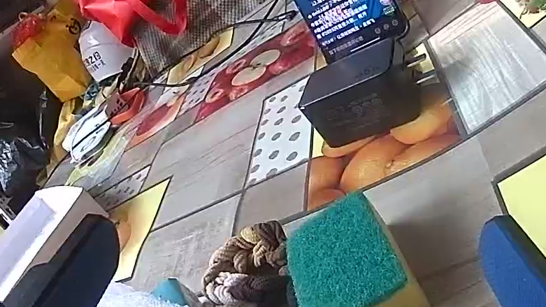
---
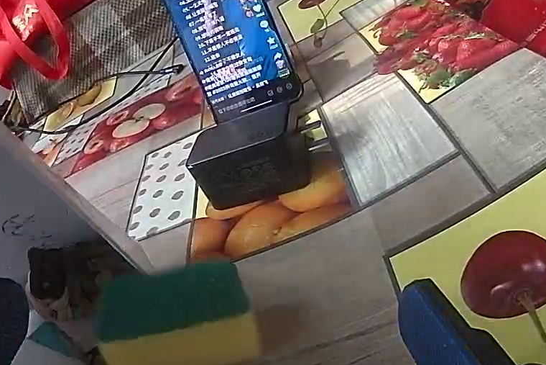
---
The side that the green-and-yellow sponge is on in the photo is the left.
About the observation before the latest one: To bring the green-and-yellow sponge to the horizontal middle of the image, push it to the left.
